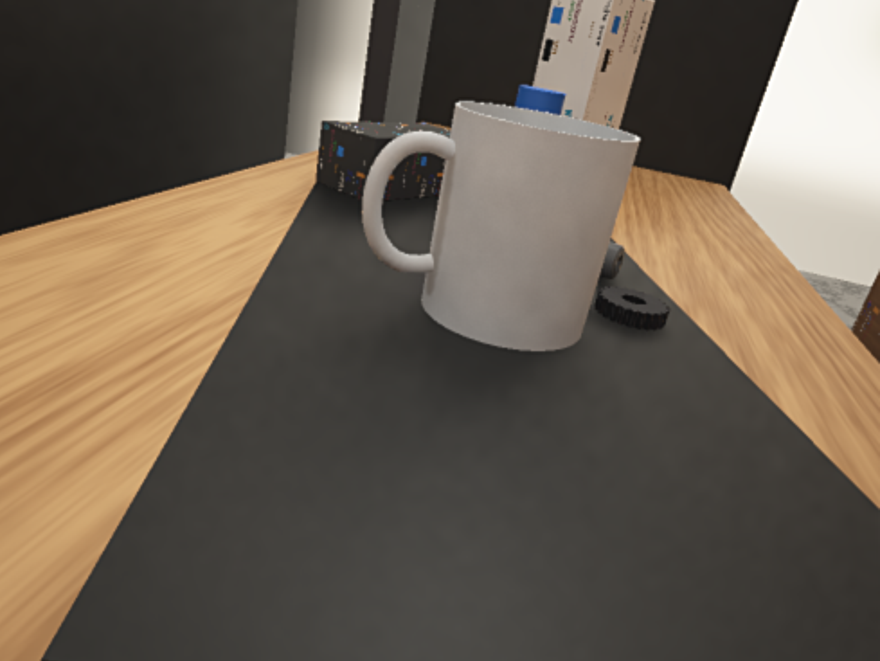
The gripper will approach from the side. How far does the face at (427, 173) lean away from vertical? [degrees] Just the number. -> 0
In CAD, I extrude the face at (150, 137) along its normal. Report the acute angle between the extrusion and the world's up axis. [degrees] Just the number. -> 90
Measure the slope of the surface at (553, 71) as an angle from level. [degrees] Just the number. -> 90
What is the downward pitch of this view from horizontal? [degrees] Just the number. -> 24
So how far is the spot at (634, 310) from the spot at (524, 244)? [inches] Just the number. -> 4
